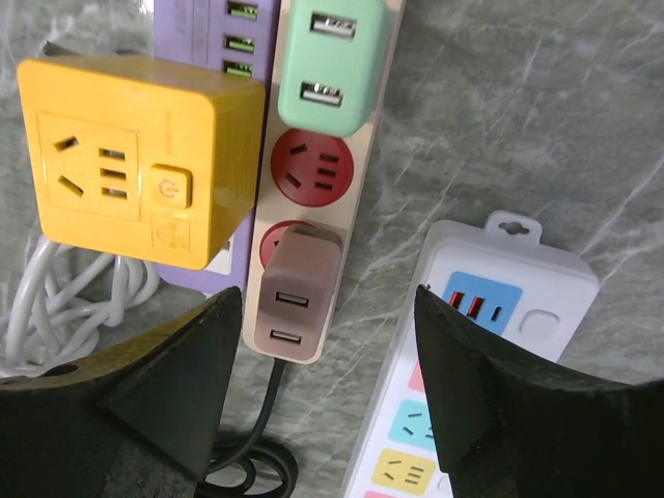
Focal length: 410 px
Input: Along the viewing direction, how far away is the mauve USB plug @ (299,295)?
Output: Close to 5.9 in.
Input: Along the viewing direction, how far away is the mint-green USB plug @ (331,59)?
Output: Close to 4.4 in.
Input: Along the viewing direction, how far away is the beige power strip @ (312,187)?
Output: Close to 7.2 in.
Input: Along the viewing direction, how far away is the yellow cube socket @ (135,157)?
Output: Close to 4.8 in.
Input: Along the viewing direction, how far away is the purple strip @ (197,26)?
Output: Close to 6.3 in.
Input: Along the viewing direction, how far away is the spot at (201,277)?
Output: Close to 8.3 in.
